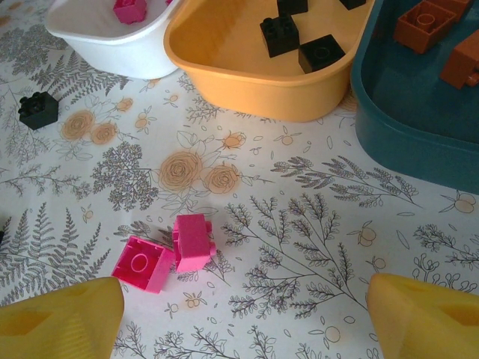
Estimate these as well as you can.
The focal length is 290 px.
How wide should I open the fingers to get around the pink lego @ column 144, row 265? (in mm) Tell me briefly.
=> Somewhere near 36mm.
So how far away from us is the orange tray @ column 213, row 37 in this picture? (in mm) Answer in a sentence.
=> It's 300mm away.
